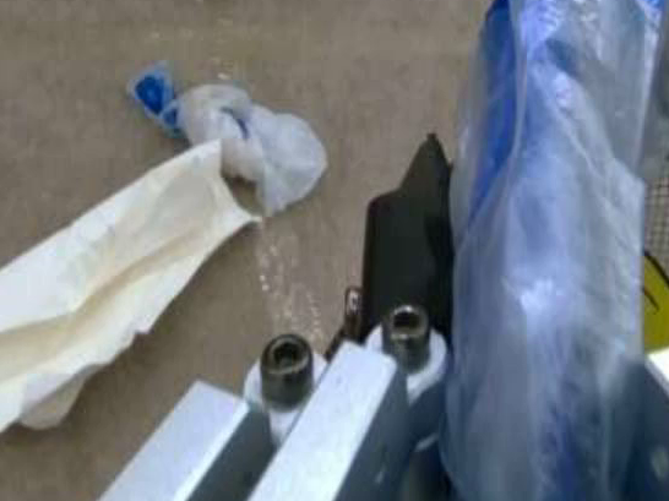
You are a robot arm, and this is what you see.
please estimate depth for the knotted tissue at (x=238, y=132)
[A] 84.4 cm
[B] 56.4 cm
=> B
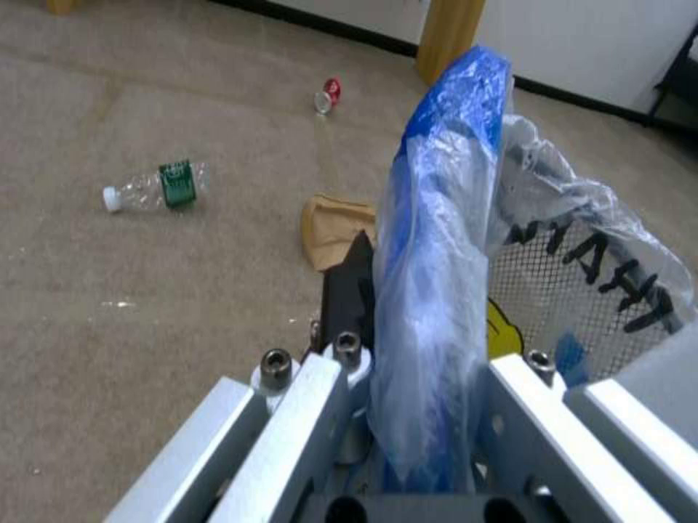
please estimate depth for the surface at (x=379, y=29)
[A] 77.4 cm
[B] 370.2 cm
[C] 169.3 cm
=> C
